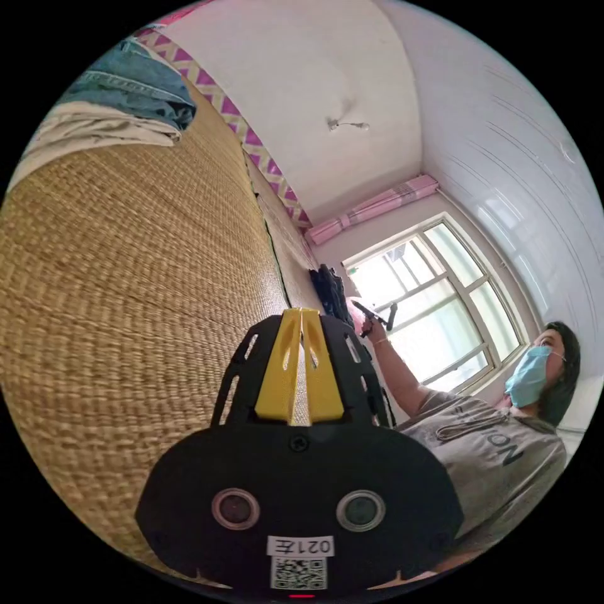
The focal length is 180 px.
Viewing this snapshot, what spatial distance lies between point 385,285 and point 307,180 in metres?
1.89

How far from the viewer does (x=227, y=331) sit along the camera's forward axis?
20.3 centimetres

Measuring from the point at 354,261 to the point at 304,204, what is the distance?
117.0 cm

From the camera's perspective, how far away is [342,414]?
6.0 cm

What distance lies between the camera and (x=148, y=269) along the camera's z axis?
0.13 m

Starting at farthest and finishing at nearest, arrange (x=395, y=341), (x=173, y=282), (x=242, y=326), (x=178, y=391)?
(x=395, y=341)
(x=242, y=326)
(x=173, y=282)
(x=178, y=391)

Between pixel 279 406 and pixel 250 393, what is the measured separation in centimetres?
1.3

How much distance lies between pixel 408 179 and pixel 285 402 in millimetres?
3909

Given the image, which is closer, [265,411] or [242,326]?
[265,411]

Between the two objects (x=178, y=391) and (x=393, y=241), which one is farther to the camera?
(x=393, y=241)

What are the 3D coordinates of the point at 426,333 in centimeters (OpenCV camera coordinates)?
(166.8, 35.1, 205.3)

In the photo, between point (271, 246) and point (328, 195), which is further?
point (328, 195)

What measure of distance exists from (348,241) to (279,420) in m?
2.90

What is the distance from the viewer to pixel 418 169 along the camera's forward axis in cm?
226.7

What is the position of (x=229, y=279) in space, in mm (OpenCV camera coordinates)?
(-115, -43, 258)

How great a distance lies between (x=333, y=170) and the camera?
6.647 ft

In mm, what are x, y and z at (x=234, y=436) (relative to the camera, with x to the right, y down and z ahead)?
(-23, 43, 47)

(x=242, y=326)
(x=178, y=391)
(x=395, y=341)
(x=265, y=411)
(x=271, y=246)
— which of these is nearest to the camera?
(x=265, y=411)

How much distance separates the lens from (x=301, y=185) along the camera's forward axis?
6.983ft

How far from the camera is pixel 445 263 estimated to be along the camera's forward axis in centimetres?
209.6

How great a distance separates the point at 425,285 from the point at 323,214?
1.96 m

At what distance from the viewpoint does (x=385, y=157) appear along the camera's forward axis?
6.466 feet

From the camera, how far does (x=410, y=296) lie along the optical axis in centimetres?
225.0
